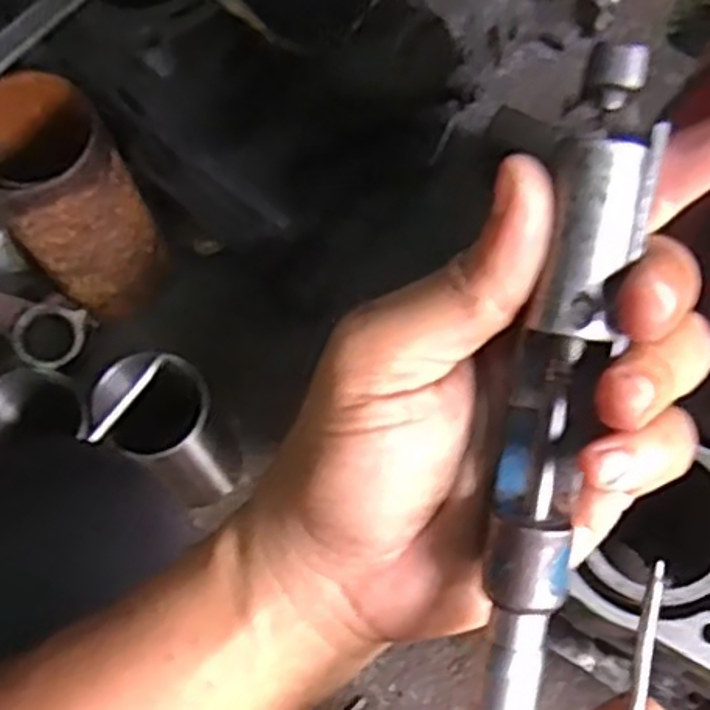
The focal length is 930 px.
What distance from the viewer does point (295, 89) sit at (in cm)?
68.5

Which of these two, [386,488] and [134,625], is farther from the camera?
[134,625]

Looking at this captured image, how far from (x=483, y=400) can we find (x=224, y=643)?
95 mm

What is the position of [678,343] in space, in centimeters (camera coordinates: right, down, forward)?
(7.9, -0.3, 22.1)

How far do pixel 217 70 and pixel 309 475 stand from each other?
0.446 meters

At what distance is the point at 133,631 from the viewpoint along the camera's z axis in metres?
0.251

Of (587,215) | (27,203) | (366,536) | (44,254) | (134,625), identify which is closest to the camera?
(587,215)

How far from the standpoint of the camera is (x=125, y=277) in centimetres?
77.6

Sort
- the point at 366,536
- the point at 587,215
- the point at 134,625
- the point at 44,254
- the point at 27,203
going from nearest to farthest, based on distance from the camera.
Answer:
the point at 587,215 < the point at 366,536 < the point at 134,625 < the point at 27,203 < the point at 44,254

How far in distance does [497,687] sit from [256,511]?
7.8 cm

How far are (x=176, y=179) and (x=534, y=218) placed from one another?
1.790ft

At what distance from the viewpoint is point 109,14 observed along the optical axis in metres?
0.595

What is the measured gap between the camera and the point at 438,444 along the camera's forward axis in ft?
0.740

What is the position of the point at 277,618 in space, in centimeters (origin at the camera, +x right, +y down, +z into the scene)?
(-2.0, 7.1, 24.4)

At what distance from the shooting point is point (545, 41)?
0.895m

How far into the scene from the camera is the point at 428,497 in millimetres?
231

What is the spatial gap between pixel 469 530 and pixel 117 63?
1.561ft

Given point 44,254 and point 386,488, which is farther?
point 44,254

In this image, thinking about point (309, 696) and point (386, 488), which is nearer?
point (386, 488)

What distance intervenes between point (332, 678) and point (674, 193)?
6.31 inches

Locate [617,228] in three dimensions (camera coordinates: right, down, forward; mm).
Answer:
(60, -28, 210)

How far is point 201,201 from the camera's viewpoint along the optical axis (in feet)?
2.372

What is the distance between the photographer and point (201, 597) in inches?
9.80
